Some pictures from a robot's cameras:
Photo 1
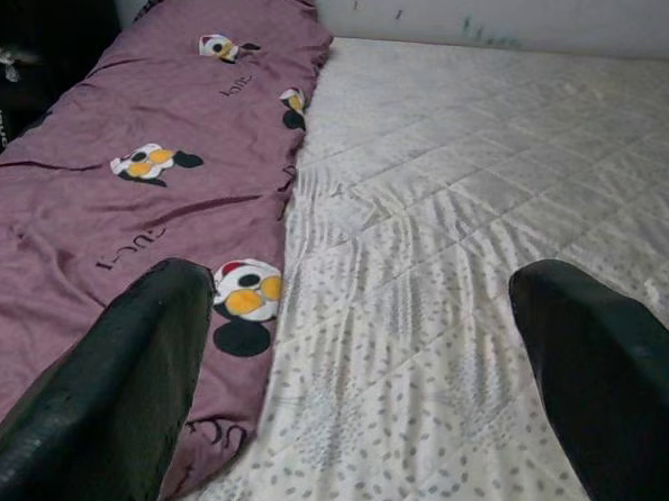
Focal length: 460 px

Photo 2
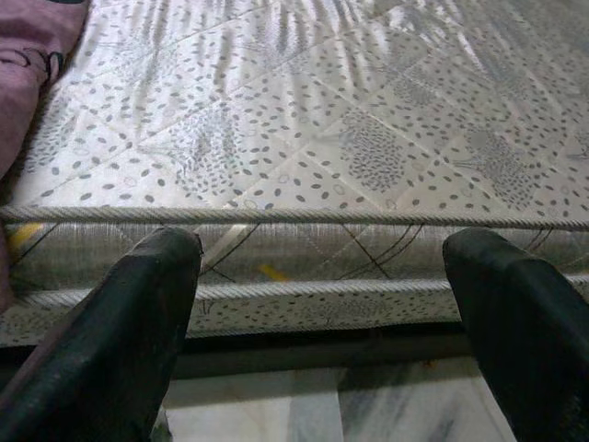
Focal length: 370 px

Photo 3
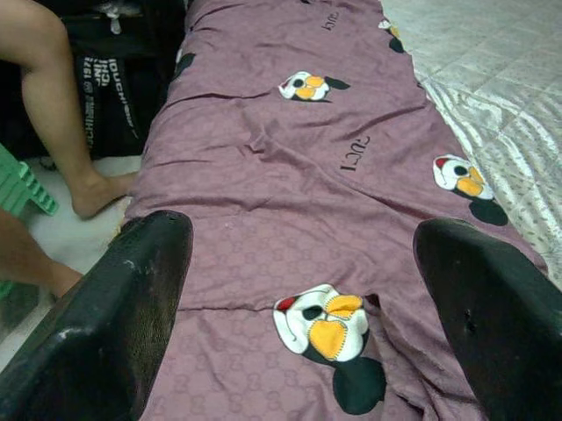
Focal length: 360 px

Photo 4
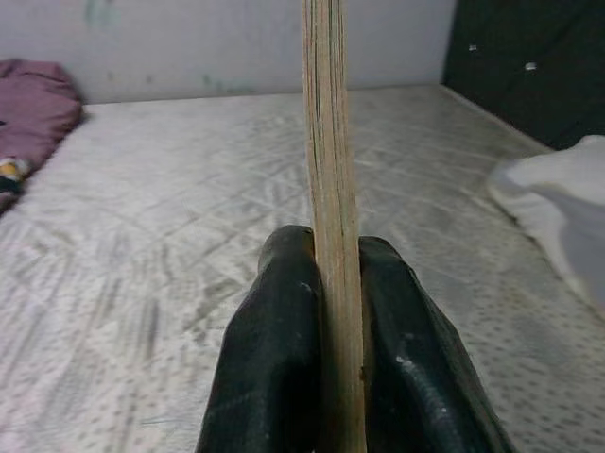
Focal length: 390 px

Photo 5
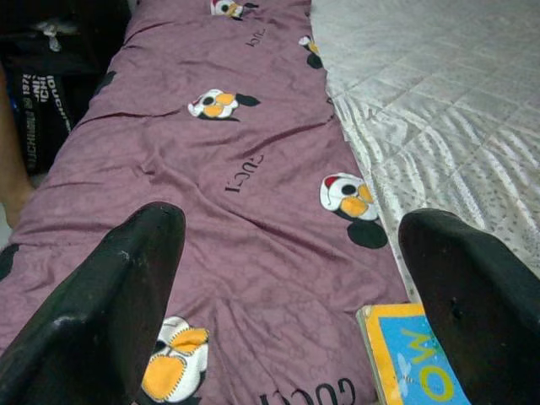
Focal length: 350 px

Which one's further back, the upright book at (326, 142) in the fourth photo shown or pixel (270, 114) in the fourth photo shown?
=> Farther: pixel (270, 114) in the fourth photo shown
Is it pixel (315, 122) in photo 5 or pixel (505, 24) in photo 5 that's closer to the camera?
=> Pixel (315, 122) in photo 5, it seems.
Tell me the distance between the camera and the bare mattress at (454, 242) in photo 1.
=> The depth is 61.4 cm.
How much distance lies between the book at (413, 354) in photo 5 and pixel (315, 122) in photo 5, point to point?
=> My estimate is 40.0 cm.
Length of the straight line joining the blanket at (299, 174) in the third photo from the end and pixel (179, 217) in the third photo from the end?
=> Roughly 40.7 cm in a straight line.
